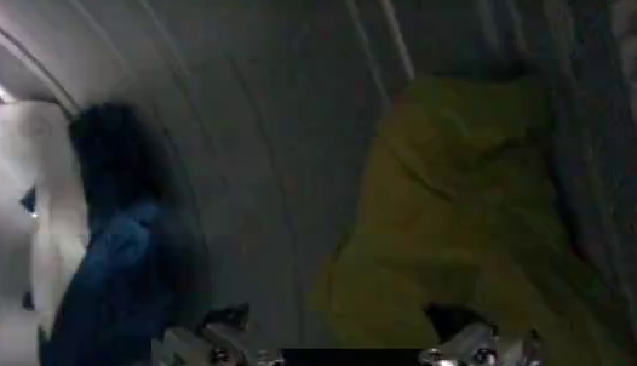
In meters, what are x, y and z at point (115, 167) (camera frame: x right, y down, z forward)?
(-0.187, -0.014, 0.366)

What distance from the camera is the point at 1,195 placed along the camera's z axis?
0.41 metres

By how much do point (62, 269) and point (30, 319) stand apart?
10.4cm

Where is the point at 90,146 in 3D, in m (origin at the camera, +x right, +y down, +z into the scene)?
(-0.212, -0.034, 0.369)

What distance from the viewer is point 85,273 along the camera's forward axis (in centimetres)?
34.9

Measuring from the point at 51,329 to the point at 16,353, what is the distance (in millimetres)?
101

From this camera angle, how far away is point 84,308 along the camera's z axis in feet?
1.15

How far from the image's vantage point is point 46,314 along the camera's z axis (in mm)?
351

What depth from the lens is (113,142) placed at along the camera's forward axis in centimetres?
36.9

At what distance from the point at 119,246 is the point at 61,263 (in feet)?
0.18

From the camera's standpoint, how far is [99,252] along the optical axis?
352 mm

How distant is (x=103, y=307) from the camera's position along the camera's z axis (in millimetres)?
355

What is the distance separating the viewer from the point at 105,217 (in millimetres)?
356
